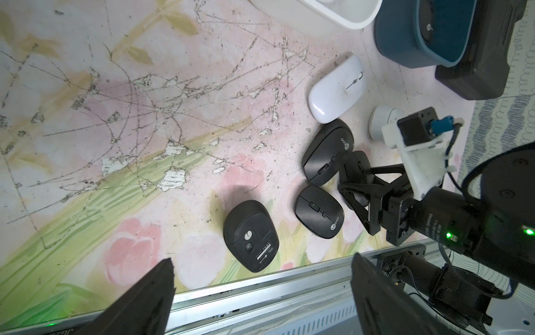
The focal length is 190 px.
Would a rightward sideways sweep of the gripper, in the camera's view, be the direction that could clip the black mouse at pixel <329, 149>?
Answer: Yes
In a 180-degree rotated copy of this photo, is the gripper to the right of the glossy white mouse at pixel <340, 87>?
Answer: Yes
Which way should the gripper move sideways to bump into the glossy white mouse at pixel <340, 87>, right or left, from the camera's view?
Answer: Right
